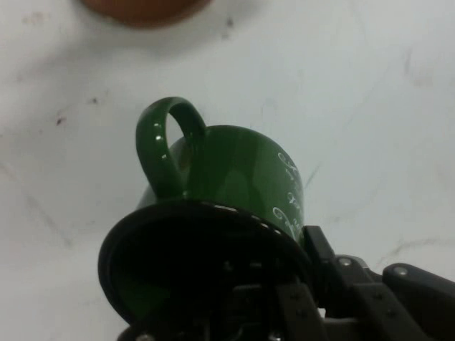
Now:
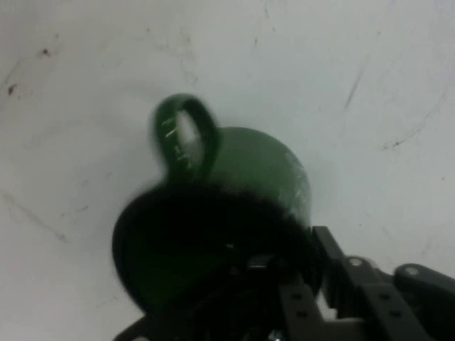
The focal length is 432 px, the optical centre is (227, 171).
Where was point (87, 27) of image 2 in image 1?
[133, 90]
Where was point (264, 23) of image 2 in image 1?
[259, 116]
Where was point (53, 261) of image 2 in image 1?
[55, 260]
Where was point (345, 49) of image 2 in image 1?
[312, 146]
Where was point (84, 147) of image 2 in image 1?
[106, 174]
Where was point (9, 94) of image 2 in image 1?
[60, 123]
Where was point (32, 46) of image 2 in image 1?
[88, 94]
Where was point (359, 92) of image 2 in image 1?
[317, 176]
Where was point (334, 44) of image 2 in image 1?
[305, 141]
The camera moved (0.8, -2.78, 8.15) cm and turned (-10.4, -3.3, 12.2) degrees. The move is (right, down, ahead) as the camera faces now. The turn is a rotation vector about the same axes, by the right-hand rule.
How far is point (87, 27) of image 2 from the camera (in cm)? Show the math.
Same point in image 1: (133, 90)
Lens distortion: small
With the camera's turn undone = (133, 90) rotated by (10.4, 3.3, -12.2) degrees = (131, 28)
Parallax in x = 131 − 87 = 44 px
Pixels from centre = 131 − 227 = -96 px
Depth = (focal length × move right − pixels from centre × move ahead) ÷ parallax = (432 × 0.8 − (-96) × 8.15) ÷ 44 = (345.6 − (-782.4)) ÷ 44 = 1128 ÷ 44 = 25.6 cm
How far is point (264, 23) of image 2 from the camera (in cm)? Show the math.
Same point in image 1: (259, 116)
Lens distortion: small
With the camera's turn undone = (259, 116) rotated by (10.4, 3.3, -12.2) degrees = (264, 25)
Parallax in y = 25 − 23 = 2 px, too small to triangulate
Depth by eye ≈ 24.2 cm
